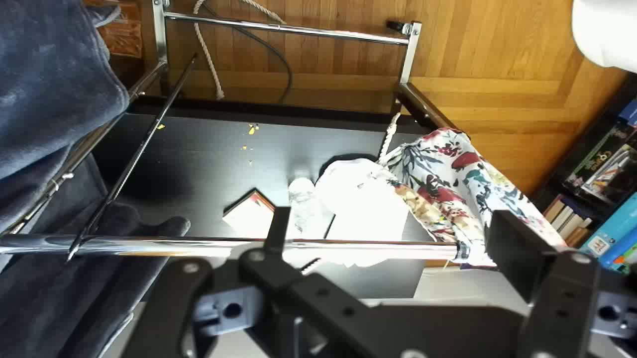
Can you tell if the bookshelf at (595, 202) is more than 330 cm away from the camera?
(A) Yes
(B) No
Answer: B
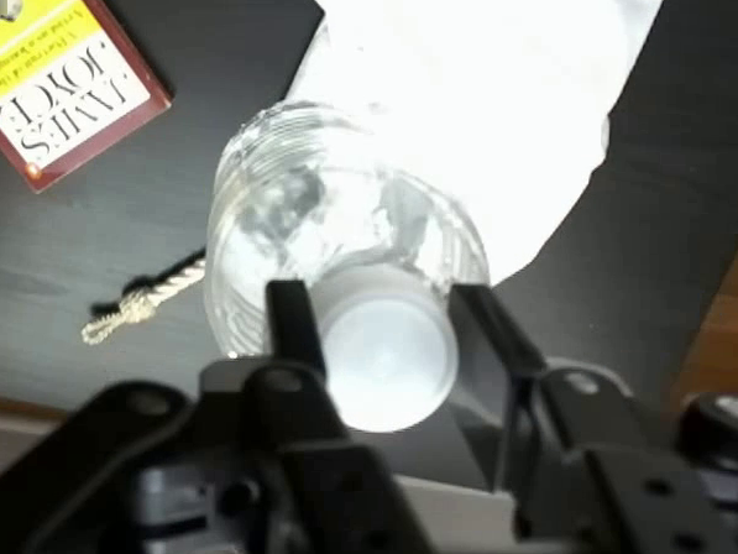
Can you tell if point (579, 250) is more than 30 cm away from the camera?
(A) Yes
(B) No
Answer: A
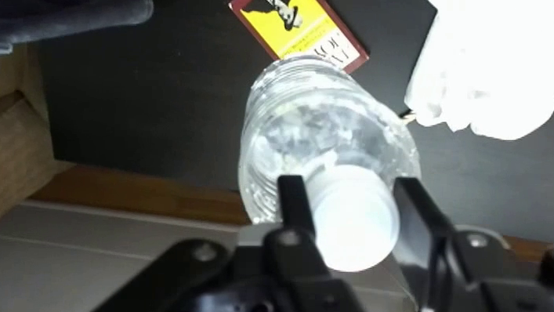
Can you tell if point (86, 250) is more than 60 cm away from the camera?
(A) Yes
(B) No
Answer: A
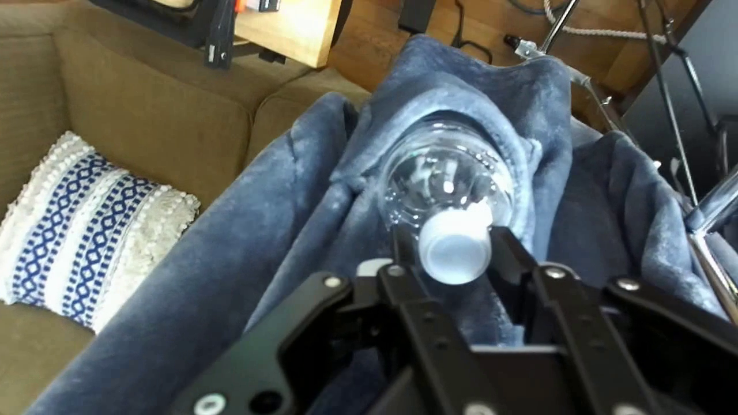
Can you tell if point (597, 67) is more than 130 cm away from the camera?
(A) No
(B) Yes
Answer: A
